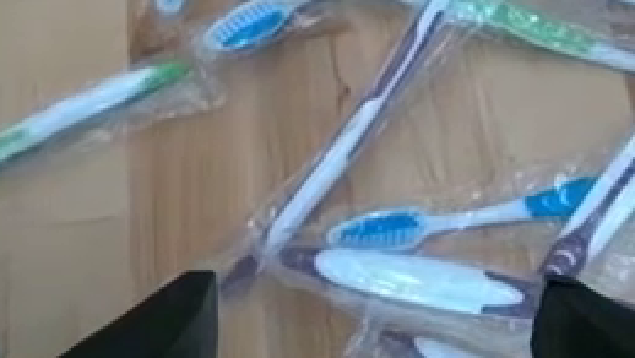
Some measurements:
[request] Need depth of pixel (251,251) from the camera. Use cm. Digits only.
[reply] 26.7
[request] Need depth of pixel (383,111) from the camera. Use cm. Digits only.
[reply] 27.1
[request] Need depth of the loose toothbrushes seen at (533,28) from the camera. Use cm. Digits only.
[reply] 27.7
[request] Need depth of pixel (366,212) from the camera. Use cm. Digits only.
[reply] 26.6
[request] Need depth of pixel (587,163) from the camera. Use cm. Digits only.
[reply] 26.7
